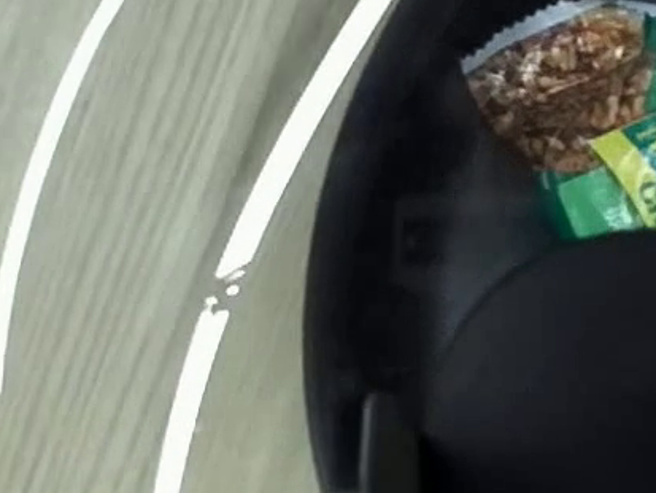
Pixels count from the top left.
camera range to point [289, 444]: 31.5 centimeters
depth at point [591, 45]: 27.5 centimeters
point [2, 422] depth value: 32.4 centimeters
point [580, 401] range from camera: 14.5 centimeters
distance camera to point [46, 169]: 31.7 centimeters
camera depth of point [134, 288]: 31.7 centimeters
